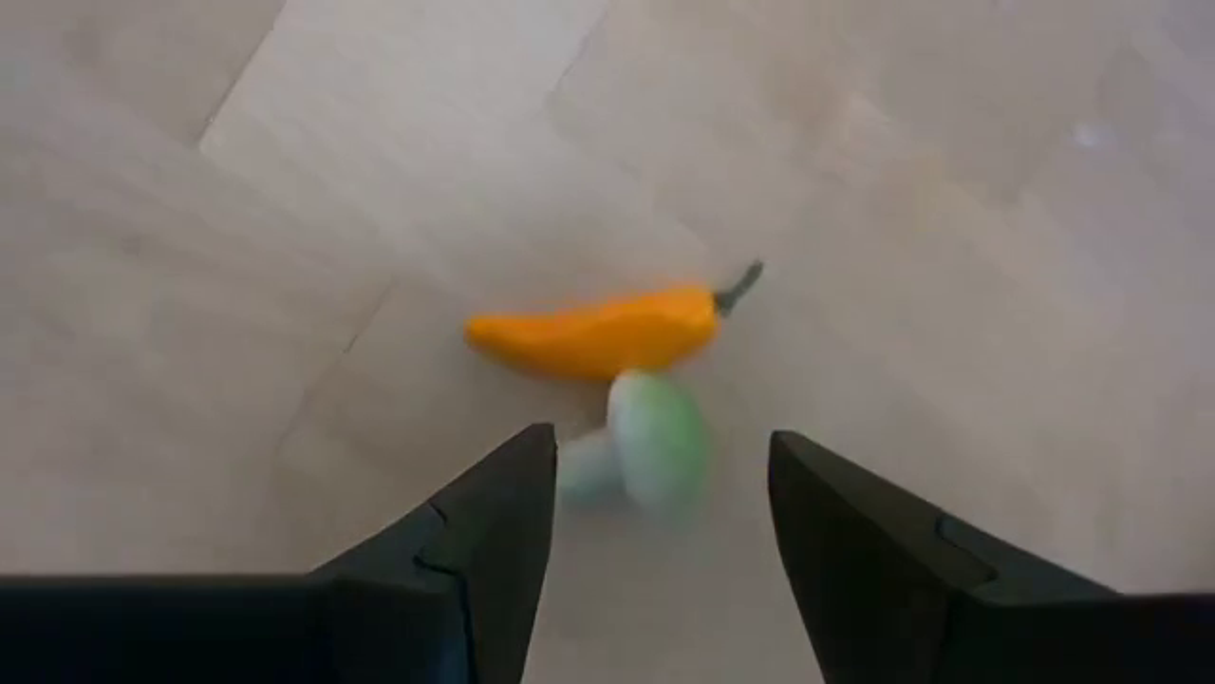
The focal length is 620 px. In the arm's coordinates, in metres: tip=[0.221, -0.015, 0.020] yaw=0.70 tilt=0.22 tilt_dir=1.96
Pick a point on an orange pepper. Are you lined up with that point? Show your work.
Orange pepper: at (598, 327)
Where the gripper would land: (657, 424)
Offset right in the image ≈ -0.012 m
Offset up in the image ≈ 0.020 m
Image right, in the arm's axes = (cos(yaw), sin(yaw)) = (cos(0.70), sin(0.70)) = (0.765, 0.644)
Image up, in the arm's axes = (-sin(yaw), cos(yaw)) = (-0.644, 0.765)
Move = offset right × image right + offset up × image up = -0.012 × (0.765, 0.644) + 0.020 × (-0.644, 0.765) = (-0.022, 0.008) m
Goal = tip + move = (0.221, -0.015) + (-0.022, 0.008) = (0.199, -0.007) m
Length of the move = √((-0.022)² + 0.008²) = 0.023 m
Lined up (within 0.02 m)? 0.023 ≥ 0.02, so no
